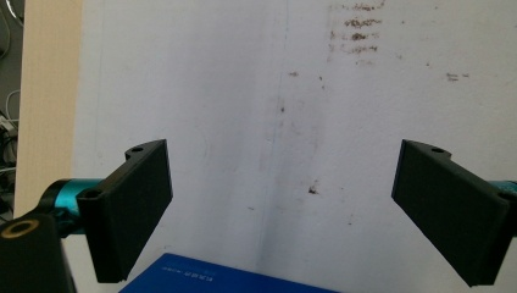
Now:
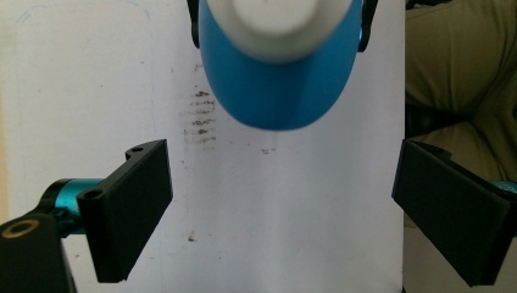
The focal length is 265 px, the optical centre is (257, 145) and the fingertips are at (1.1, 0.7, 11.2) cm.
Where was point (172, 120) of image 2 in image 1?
[316, 15]
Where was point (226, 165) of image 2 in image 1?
[386, 90]
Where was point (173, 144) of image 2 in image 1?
[311, 51]
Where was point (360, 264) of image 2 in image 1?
out of view
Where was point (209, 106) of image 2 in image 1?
[375, 1]
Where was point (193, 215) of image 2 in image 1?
[322, 157]
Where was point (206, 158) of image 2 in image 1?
[357, 76]
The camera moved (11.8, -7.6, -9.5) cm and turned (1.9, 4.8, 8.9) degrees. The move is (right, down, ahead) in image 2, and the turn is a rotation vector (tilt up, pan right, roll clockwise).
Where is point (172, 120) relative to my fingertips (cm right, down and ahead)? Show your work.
Match in image 1: (316, 15)
Lens distortion: small
Without the rotation = (316, 15) rotated by (-1.9, -4.8, -8.9) degrees = (273, 22)
Shift in x = 273 - 172 = 101 px
Pixels from centre = 273 - 257 = 16 px
Depth = (focal length × move right - pixels from centre × move ahead) / shift = (265 × 11.8 - 16 × (-9.5)) / 101 = (3127 - (-152)) / 101 = 3279 / 101 = 32.5 cm
Right of the camera = (x - centre x) × depth / focal length = (172 - 257) × 32.5 / 265 = -10.4 cm
Down from the camera = (y - centre y) × depth / focal length = (120 - 145) × 32.5 / 265 = -3.1 cm
Offset = (right, down, depth) - fingertips = (-10.4, -3.1, 32.5) - (1.1, 0.7, 11.2) = (-11.5, -3.8, 21.3) cm
Is that point where the fingertips would close? no
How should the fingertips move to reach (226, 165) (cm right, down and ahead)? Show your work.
Match in image 1: (386, 90)
Lens distortion: small
Without the rotation = (386, 90) rotated by (-1.9, -4.8, -8.9) degrees = (350, 84)
Shift in x = 350 - 226 = 124 px
Pixels from centre = 350 - 257 = 93 px
Depth = (focal length × move right - pixels from centre × move ahead) / shift = (265 × 11.8 - 93 × (-9.5)) / 124 = (3127 - (-883.5)) / 124 = 4010.5 / 124 = 32.3 cm
Right of the camera = (x - centre x) × depth / focal length = (226 - 257) × 32.3 / 265 = -3.8 cm
Down from the camera = (y - centre y) × depth / focal length = (165 - 145) × 32.3 / 265 = 2.4 cm
Offset = (right, down, depth) - fingertips = (-3.8, 2.4, 32.3) - (1.1, 0.7, 11.2) = (-4.9, 1.7, 21.1) cm
Is that point where the fingertips would close? no
